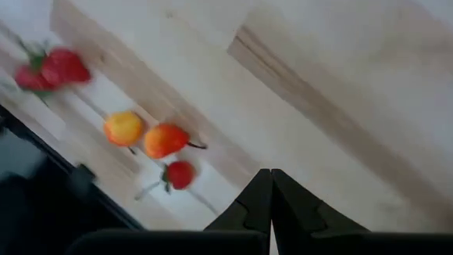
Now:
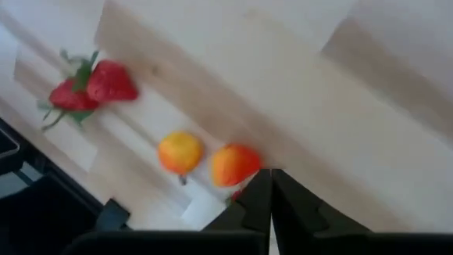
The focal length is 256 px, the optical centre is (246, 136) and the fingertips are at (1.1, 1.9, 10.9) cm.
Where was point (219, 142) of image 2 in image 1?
[155, 120]
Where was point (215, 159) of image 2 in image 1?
[149, 136]
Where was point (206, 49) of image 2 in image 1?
[140, 43]
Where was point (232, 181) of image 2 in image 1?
[160, 154]
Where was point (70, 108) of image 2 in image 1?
[32, 88]
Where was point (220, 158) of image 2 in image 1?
[151, 135]
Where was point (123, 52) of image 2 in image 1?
[76, 40]
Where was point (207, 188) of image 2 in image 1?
[150, 158]
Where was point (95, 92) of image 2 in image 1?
[50, 76]
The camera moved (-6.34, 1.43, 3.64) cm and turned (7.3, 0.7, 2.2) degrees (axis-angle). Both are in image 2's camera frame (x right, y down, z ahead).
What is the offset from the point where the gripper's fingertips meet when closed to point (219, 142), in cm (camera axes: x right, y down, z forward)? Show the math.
Same point in image 1: (155, 120)
Lens distortion: small
Corrected for the turn = (155, 120) rotated by (-7.3, -0.7, -2.2) degrees = (151, 156)
Parallax in x = 151 - 219 = -68 px
Pixels from centre = 151 - 246 = -95 px
Depth = (focal length * move right - pixels from centre * move ahead) / parallax = (256 * (-6.34) - (-95) * 3.64) / (-68) = (-1623.04 - (-345.8)) / (-68) = -1277.24 / (-68) = 18.8 cm
Right of the camera = (x - centre x) * depth / focal length = (219 - 246) * 18.8 / 256 = -2.0 cm
Down from the camera = (y - centre y) * depth / focal length = (142 - 136) * 18.8 / 256 = 0.4 cm
From the fingertips = (right, down, depth) - fingertips = (-2.0, 0.4, 18.8) - (1.1, 1.9, 10.9) = (-3.1, -1.5, 7.9) cm
Between the fingers? no
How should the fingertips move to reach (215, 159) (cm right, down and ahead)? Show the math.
Same point in image 1: (149, 136)
Lens distortion: small
Corrected for the turn = (149, 136) rotated by (-7.3, -0.7, -2.2) degrees = (145, 173)
Parallax in x = 145 - 215 = -70 px
Pixels from centre = 145 - 246 = -101 px
Depth = (focal length * move right - pixels from centre * move ahead) / parallax = (256 * (-6.34) - (-101) * 3.64) / (-70) = (-1623.04 - (-367.64)) / (-70) = -1255.4 / (-70) = 17.9 cm
Right of the camera = (x - centre x) * depth / focal length = (215 - 246) * 17.9 / 256 = -2.2 cm
Down from the camera = (y - centre y) * depth / focal length = (159 - 136) * 17.9 / 256 = 1.6 cm
From the fingertips = (right, down, depth) - fingertips = (-2.2, 1.6, 17.9) - (1.1, 1.9, 10.9) = (-3.3, -0.3, 7.0) cm
Between the fingers? no
